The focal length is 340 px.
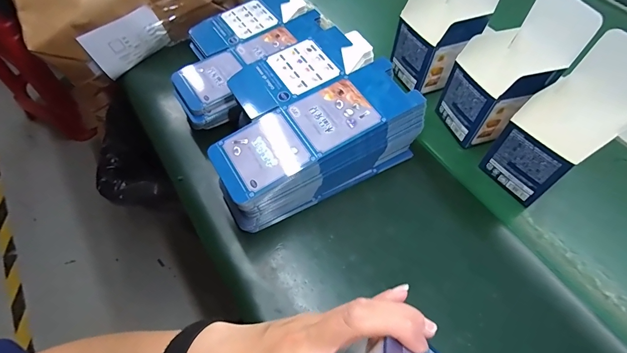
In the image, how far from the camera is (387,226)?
1.394 feet

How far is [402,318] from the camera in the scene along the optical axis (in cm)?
19.1

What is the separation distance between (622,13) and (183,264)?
1216 millimetres

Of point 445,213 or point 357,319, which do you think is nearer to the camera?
point 357,319

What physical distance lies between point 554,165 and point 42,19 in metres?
0.705

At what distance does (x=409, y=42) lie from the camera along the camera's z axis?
49.8 cm

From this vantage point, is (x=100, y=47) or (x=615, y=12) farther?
(x=615, y=12)

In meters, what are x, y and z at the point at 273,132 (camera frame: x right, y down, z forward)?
(-0.043, -0.048, 0.373)

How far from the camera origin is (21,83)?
1347mm

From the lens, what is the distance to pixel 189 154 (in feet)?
1.606

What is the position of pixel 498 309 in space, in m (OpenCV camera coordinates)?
(0.198, 0.143, 0.368)

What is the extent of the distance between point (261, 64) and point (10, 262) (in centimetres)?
122.2

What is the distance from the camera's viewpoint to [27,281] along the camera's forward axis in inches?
42.54

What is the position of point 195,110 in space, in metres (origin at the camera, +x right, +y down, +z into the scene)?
(-0.152, -0.085, 0.442)

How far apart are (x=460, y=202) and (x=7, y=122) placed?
168.2 centimetres

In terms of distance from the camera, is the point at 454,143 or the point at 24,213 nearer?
the point at 454,143

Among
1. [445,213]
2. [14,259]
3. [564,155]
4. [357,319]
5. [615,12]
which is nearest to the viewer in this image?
[357,319]

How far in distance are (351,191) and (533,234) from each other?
22.6 cm

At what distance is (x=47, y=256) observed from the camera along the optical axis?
1.126 metres

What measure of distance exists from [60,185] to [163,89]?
1.017 meters

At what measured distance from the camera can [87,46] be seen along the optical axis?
1.624 ft

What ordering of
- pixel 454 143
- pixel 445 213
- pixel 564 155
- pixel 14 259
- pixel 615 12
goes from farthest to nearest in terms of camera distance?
pixel 14 259 → pixel 615 12 → pixel 454 143 → pixel 445 213 → pixel 564 155

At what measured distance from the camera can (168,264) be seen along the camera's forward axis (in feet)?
3.621
